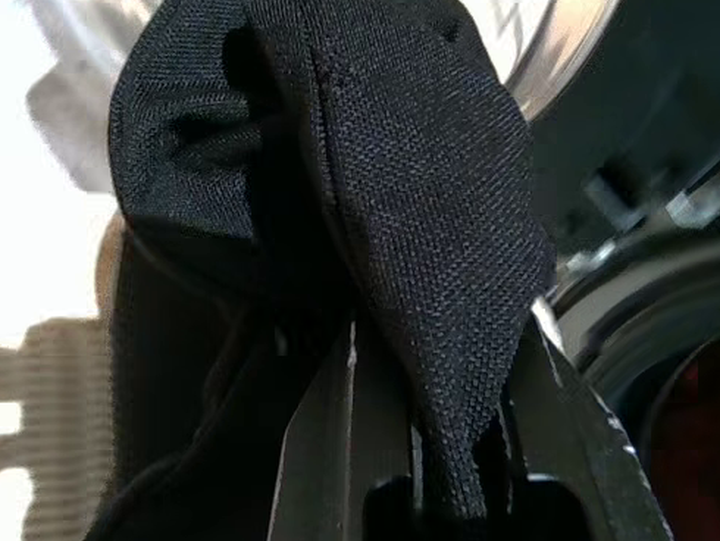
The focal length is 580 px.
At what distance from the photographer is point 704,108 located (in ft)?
0.700

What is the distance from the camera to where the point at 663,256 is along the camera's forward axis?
27.8 centimetres

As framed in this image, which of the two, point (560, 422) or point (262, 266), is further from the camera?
point (262, 266)

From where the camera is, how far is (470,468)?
81 millimetres

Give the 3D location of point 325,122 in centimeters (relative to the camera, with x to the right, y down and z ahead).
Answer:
(-0.5, -2.3, 8.7)

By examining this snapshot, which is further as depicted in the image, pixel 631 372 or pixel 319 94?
pixel 631 372

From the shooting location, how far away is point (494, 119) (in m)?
0.096

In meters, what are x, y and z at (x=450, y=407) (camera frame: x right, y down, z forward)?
(0.013, 0.019, 0.082)

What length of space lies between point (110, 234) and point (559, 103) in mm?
189

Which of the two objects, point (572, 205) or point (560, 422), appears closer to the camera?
point (560, 422)

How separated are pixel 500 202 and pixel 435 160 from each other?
12 millimetres

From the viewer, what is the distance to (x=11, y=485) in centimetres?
22.1

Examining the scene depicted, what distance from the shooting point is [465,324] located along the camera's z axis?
8.4 cm

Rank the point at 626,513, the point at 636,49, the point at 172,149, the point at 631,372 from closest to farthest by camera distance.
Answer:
the point at 626,513 → the point at 172,149 → the point at 636,49 → the point at 631,372

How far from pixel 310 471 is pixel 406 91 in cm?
5.9

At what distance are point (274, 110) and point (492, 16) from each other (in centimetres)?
15.0

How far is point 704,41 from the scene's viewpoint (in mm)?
194

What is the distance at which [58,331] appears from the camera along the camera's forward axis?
240mm

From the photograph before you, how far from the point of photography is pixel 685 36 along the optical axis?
0.194m

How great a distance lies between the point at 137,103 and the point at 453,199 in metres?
0.060

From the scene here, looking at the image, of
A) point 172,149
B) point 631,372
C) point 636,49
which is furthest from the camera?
point 631,372

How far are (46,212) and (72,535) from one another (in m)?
0.127

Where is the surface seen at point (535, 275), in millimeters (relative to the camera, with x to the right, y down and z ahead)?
(27, 1, 89)
